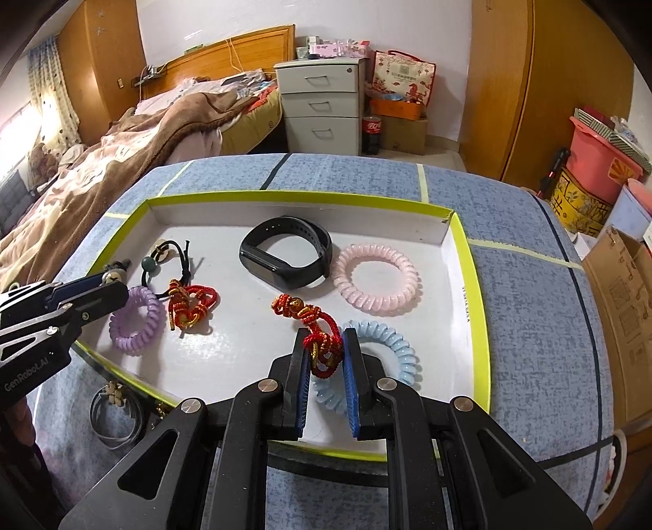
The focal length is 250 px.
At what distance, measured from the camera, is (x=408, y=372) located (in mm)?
114

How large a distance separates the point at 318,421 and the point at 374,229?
5.22 inches

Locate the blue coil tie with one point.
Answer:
(391, 347)

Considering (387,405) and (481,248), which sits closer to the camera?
(387,405)

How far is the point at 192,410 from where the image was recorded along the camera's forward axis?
0.197 ft

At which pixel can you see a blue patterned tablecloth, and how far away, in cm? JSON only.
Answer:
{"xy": [529, 285], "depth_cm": 14.5}

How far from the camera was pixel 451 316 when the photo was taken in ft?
0.449

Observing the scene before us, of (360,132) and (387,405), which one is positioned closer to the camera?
(387,405)

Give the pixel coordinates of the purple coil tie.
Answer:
(136, 320)

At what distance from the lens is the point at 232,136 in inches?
32.29

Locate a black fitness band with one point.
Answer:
(285,252)

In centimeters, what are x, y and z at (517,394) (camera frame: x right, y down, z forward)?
(11.3, 7.1, 10.1)

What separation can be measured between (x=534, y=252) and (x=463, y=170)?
1349mm

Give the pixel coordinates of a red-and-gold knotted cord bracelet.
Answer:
[322,347]

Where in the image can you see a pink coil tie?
(374, 278)

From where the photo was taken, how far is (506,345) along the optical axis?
0.122 metres

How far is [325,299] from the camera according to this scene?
15.1 centimetres

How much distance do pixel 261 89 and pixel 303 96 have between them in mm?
286

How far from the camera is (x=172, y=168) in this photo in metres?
0.306

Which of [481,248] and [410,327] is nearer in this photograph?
[410,327]

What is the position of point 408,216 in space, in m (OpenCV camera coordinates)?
(0.059, -0.040, 0.166)

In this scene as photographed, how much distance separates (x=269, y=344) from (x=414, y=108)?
1451 mm

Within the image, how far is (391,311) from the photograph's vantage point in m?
0.143
